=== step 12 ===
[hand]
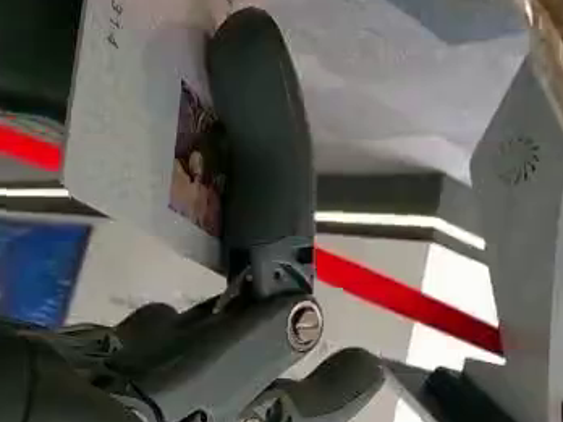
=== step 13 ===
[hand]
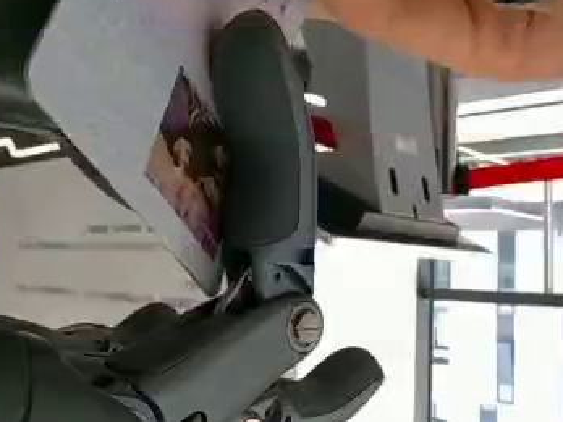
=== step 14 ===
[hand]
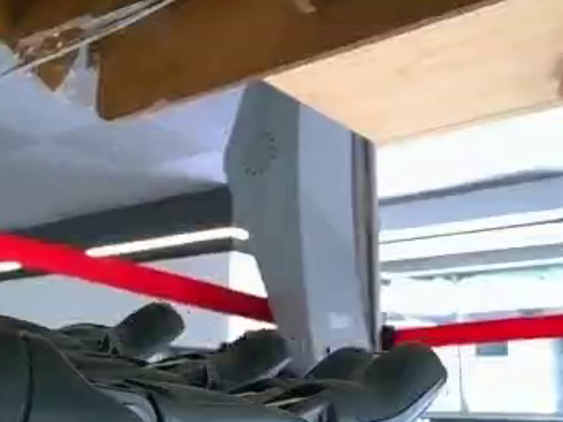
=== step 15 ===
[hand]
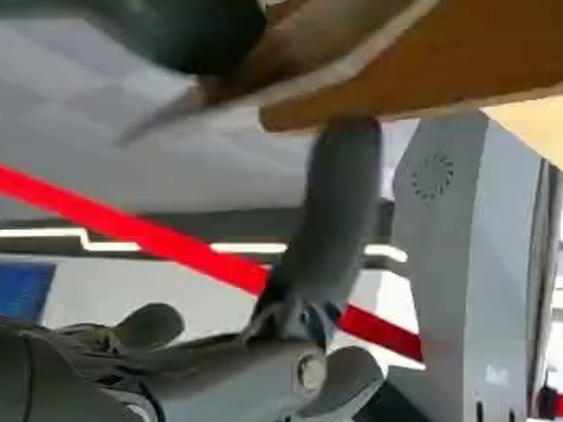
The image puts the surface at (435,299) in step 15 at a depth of one hundred twenty-seven centimetres.
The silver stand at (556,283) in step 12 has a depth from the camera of one hundred seventeen centimetres.
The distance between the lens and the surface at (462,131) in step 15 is one hundred thirty-six centimetres.
